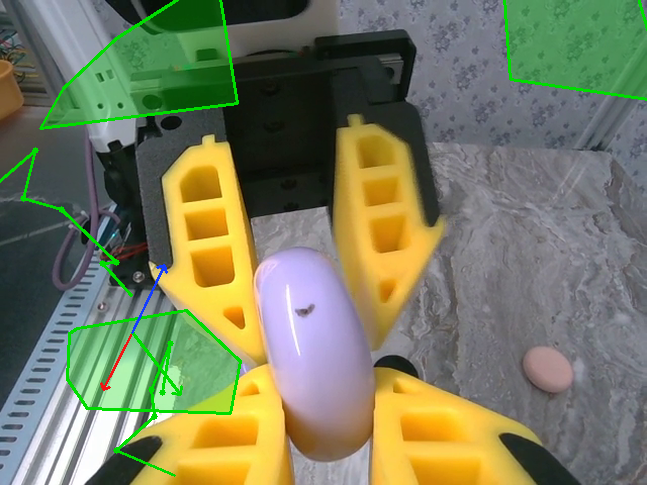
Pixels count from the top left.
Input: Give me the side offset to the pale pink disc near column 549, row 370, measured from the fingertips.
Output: right: 238 millimetres
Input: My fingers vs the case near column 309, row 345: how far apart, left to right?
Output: left: 4 millimetres
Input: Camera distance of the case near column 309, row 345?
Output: ~72 millimetres
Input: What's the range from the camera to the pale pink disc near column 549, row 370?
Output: ~415 millimetres
